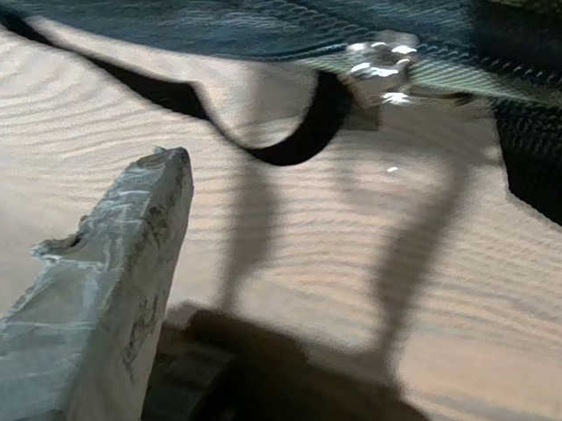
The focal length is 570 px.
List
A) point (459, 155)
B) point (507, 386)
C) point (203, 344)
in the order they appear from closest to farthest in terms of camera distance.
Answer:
point (459, 155)
point (507, 386)
point (203, 344)

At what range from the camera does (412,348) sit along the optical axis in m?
0.351

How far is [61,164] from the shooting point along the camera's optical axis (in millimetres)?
382

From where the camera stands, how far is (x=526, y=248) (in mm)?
285

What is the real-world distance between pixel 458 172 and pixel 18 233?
317 millimetres

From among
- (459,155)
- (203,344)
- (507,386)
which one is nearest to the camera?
(459,155)

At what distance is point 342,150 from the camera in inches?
11.72

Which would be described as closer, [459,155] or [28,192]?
[459,155]

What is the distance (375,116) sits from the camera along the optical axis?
11.03 inches

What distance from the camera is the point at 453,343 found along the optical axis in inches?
13.29

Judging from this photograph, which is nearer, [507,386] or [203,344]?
[507,386]

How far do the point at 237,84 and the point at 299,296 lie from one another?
0.139 m

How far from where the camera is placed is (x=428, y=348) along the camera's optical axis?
1.137ft

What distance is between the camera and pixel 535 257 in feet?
0.937

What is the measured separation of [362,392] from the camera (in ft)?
1.271

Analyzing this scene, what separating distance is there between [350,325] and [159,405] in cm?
12.1

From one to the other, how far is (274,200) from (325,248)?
1.61 inches

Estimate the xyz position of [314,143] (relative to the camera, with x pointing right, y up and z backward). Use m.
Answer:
(0.018, 0.035, -0.301)

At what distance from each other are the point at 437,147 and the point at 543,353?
142 millimetres

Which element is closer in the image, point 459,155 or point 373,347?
point 459,155

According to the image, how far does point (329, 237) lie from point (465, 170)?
91mm

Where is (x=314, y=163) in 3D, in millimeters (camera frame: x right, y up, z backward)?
(19, 25, -308)

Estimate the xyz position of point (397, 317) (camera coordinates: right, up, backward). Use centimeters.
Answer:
(7.1, -6.4, -34.2)
